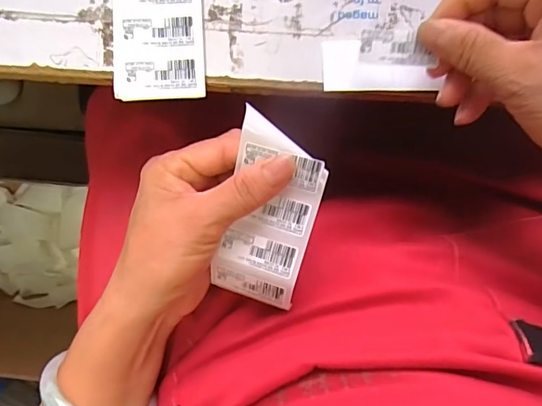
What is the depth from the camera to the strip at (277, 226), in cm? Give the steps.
Edges: (283, 132), (247, 297)
Physical size across the view ~ 9.6 cm
Apparent size = sqrt((283 - 247)**2 + (297 - 132)**2) = 169 px
Focal length ~ 450 px
Depth = focal length * physical size / apparent size = 450 * 9.6 / 169 = 25.6 cm
